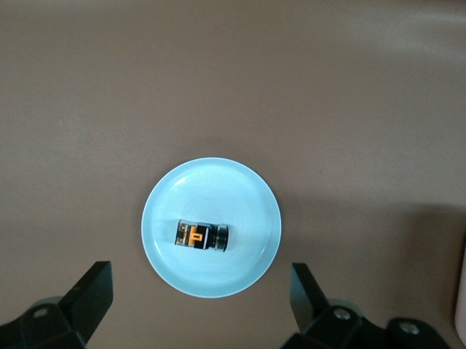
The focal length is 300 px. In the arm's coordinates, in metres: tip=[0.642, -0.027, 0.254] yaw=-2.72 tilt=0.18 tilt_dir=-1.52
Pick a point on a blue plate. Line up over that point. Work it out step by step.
Blue plate: pixel (211, 190)
Where the gripper would land: (201, 227)
Offset right in the image ≈ 0.014 m
Offset up in the image ≈ 0.046 m
Image right, in the arm's axes = (cos(yaw), sin(yaw)) = (cos(-2.72), sin(-2.72)) = (-0.912, -0.409)
Image up, in the arm's axes = (-sin(yaw), cos(yaw)) = (0.409, -0.912)
Move = offset right × image right + offset up × image up = 0.014 × (-0.912, -0.409) + 0.046 × (0.409, -0.912) = (0.006, -0.048) m
New position = tip + move = (0.642, -0.027) + (0.006, -0.048) = (0.648, -0.075) m
Distance to move = √(0.006² + (-0.048)²) = 0.048 m
Already lined up (within 0.02 m)? 0.048 ≥ 0.02, so no
